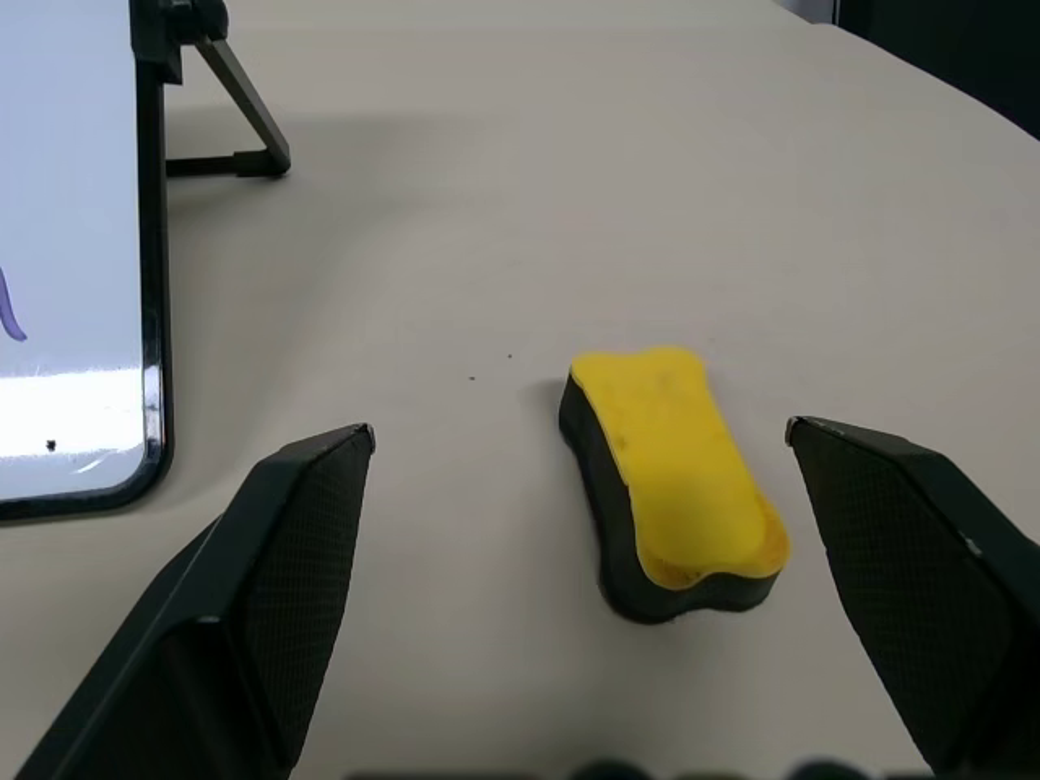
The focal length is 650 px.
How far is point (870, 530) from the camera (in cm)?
8.1
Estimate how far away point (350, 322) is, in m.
0.200
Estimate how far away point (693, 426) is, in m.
0.155
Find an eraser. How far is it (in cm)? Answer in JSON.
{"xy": [676, 472], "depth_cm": 14.5}
